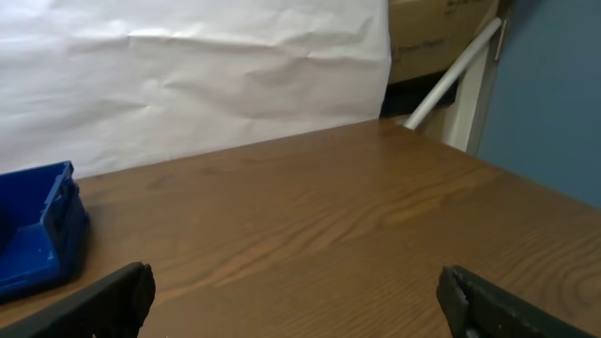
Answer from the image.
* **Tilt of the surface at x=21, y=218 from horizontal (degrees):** 83
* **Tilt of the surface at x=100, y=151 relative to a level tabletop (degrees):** 86
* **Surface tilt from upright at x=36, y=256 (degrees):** 88
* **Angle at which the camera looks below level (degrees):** 27
